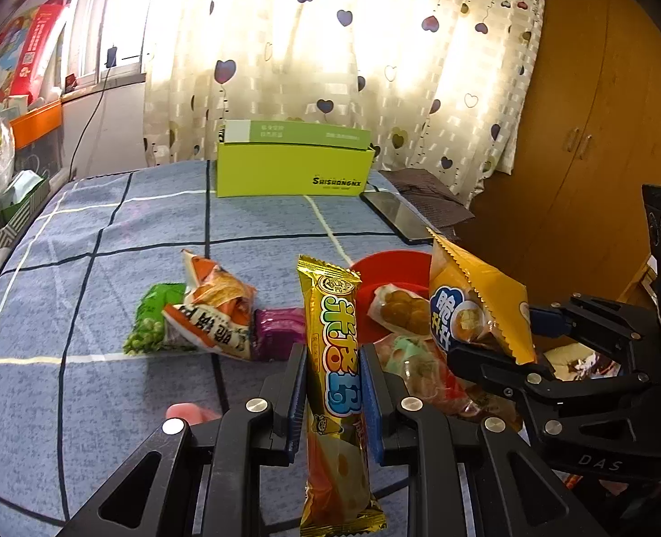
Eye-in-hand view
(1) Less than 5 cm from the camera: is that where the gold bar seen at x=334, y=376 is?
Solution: No.
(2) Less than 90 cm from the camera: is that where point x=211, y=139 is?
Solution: Yes.
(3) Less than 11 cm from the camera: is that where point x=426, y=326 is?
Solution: No.
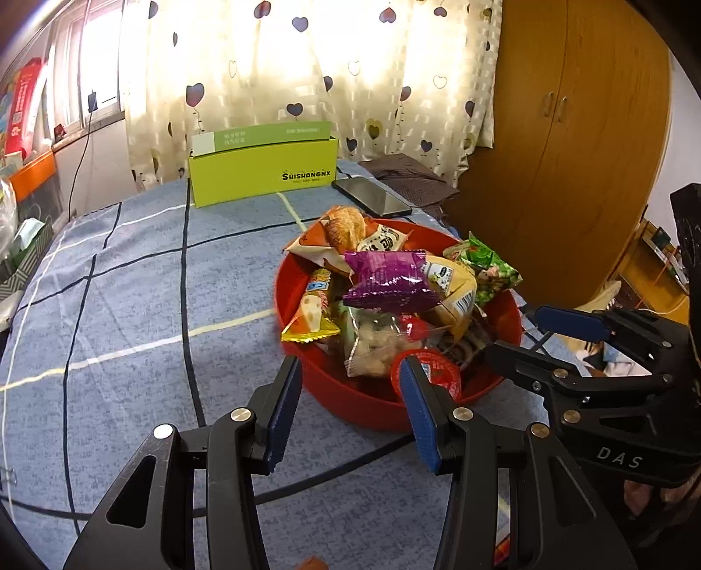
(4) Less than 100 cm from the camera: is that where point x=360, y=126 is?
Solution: Yes.
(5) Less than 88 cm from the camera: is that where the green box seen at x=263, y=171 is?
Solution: Yes.
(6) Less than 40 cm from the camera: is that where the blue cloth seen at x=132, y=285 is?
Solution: Yes.
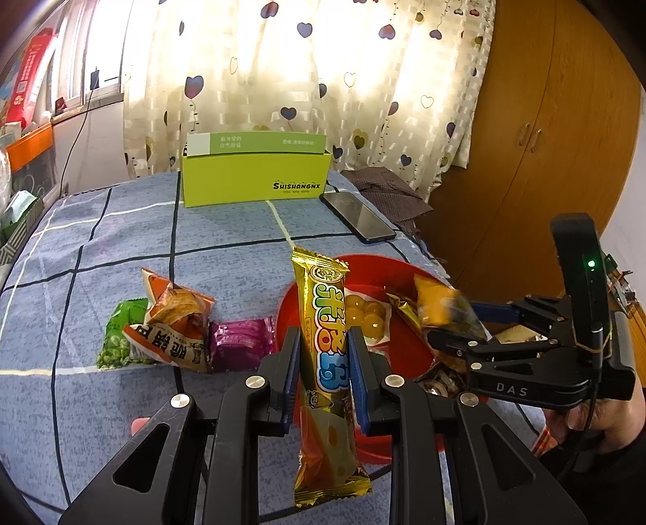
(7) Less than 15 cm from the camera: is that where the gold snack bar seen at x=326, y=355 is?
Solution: Yes.
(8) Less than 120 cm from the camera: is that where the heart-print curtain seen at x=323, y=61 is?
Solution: Yes.
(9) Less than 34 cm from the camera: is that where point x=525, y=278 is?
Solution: No.
